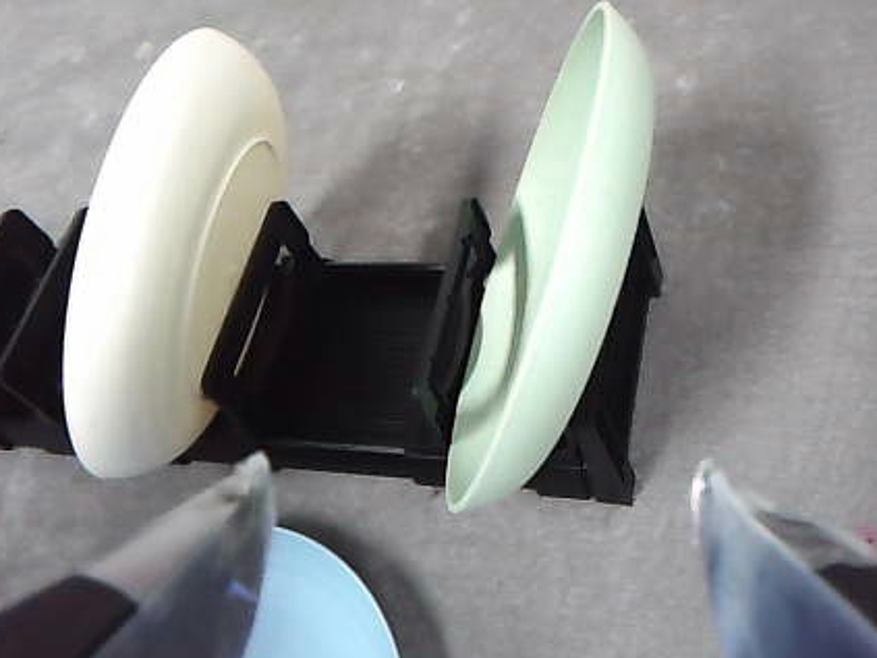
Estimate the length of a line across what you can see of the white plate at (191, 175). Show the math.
Actual size ≈ 18.2 cm
Edges: (100, 476), (233, 39)
Size in pixels = √((233 − 100)² + (476 − 39)²) = 457 px
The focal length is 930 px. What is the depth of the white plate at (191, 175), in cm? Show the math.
Distance = focal length × actual size / size in pixels = 930 × 18.2 / 457 = 37.0 cm
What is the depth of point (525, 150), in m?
0.527
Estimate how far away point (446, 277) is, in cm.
40.6
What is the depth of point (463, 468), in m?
0.385
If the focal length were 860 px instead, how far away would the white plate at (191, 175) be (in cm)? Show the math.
Distance = focal length × actual size / size in pixels = 860 × 18.2 / 457 = 34.2 cm
